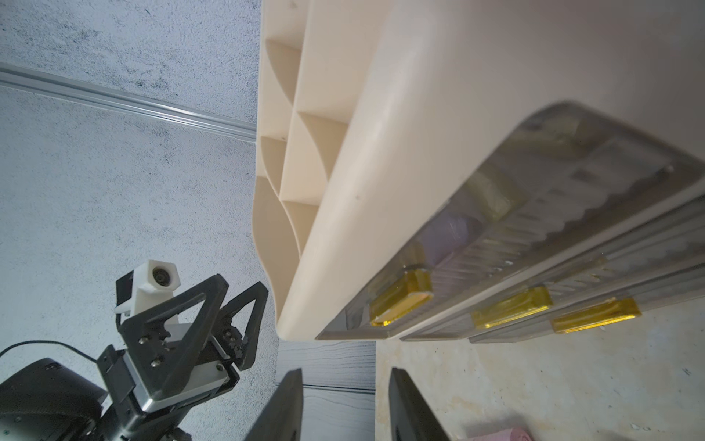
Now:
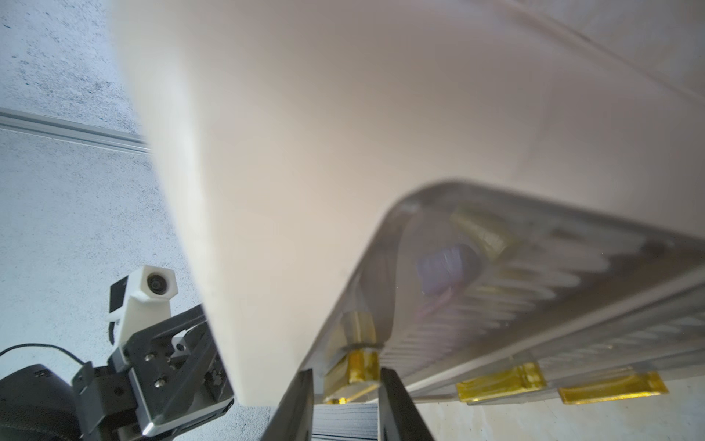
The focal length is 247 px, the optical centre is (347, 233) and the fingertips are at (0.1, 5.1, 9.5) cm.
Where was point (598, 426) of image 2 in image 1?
[576, 355]
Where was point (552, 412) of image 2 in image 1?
[538, 348]
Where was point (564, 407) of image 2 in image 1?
[550, 342]
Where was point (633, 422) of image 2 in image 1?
[606, 348]
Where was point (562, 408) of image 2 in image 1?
[547, 344]
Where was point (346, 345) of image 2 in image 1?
[405, 266]
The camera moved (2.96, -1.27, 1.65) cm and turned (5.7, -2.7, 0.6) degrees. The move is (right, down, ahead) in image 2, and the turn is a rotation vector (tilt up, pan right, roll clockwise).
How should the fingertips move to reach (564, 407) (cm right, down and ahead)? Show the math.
Same point in image 1: (550, 342)
Lens distortion: small, but non-square pixels can throw off triangulation
Estimated depth ≈ 20.3 cm
Right of the camera ≈ 17.9 cm
Down from the camera ≈ 13.3 cm
Offset = (right, down, depth) - fingertips = (17.9, 13.3, 20.3) - (0.1, 5.1, 9.5) = (17.8, 8.2, 10.8) cm
Is that point where the fingertips would close? no
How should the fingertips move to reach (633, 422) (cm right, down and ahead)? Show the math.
Same point in image 1: (606, 348)
Lens distortion: small, but non-square pixels can throw off triangulation
Estimated depth ≈ 16.3 cm
Right of the camera ≈ 19.0 cm
Down from the camera ≈ 11.6 cm
Offset = (right, down, depth) - fingertips = (19.0, 11.6, 16.3) - (0.1, 5.1, 9.5) = (18.9, 6.5, 6.8) cm
Is that point where the fingertips would close? no
